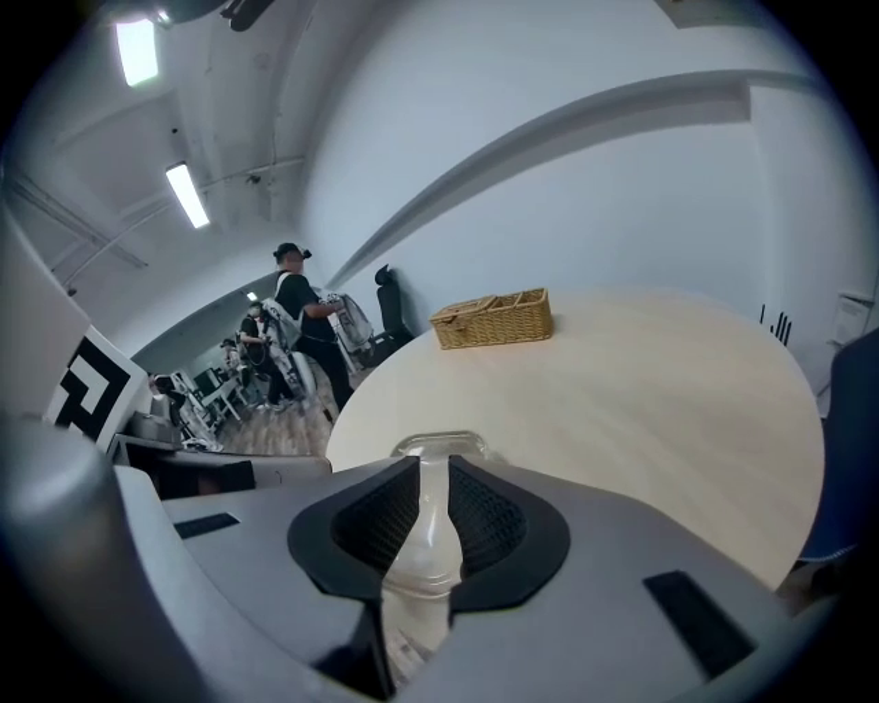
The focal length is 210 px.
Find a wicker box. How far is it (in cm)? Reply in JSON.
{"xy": [511, 319], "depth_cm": 44.9}
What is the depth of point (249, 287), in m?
2.730
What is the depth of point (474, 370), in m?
0.431
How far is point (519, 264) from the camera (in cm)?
111.0
